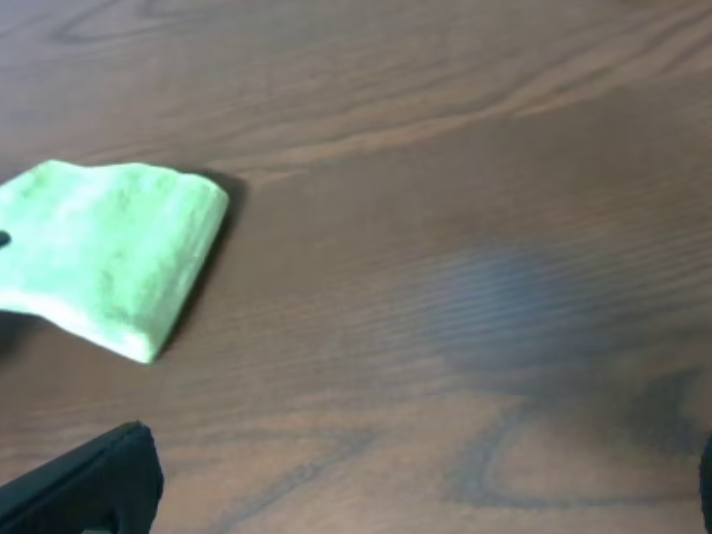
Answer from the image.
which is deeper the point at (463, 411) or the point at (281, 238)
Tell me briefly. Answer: The point at (281, 238) is deeper.
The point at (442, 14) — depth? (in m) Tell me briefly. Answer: I'd say 0.414 metres.
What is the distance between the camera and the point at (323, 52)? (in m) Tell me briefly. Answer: It's about 0.434 metres away.
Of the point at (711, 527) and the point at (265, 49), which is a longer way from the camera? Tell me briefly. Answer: The point at (265, 49) is further away.
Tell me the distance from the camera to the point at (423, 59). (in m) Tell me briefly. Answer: 0.398 metres.
